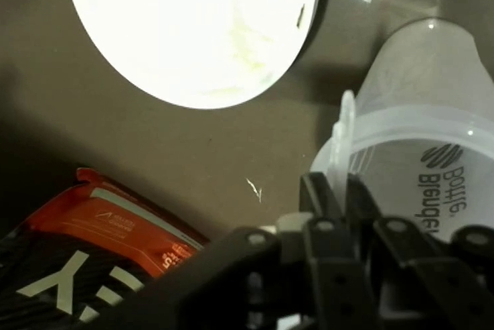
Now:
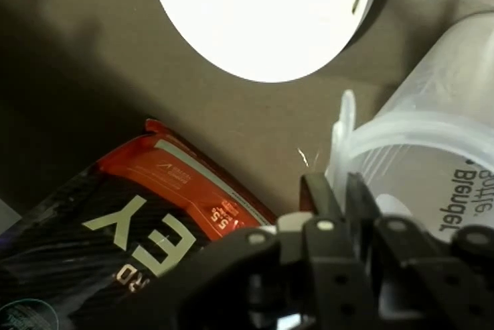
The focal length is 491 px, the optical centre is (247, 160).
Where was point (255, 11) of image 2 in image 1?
[192, 38]
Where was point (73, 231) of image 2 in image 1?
[6, 302]
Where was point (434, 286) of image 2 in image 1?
on the gripper
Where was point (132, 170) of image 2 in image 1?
[68, 224]
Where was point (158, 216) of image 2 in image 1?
[104, 271]
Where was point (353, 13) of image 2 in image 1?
[298, 27]
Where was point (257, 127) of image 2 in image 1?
[201, 162]
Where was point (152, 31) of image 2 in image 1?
[77, 72]
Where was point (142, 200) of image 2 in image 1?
[84, 256]
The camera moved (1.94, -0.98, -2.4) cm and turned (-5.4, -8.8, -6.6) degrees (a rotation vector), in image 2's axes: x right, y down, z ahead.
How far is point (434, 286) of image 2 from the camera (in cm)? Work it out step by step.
Same point in image 1: it moves with the camera, so can't triangulate
Estimated depth ≈ 9.5 cm
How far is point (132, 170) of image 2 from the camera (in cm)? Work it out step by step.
Same point in image 1: (68, 224)
Lens distortion: small
Corrected for the turn = (68, 224) rotated by (5.4, 8.8, 6.6) degrees = (147, 160)
Parallax in x = 147 − 132 = 15 px
Pixels from centre = 147 − 247 = -100 px
Depth = (focal length × move right − pixels from centre × move ahead) / parallax = (491 × 1.94 − (-100) × (-2.4)) / 15 = (952.54 − 240) / 15 = 712.54 / 15 = 47.5 cm
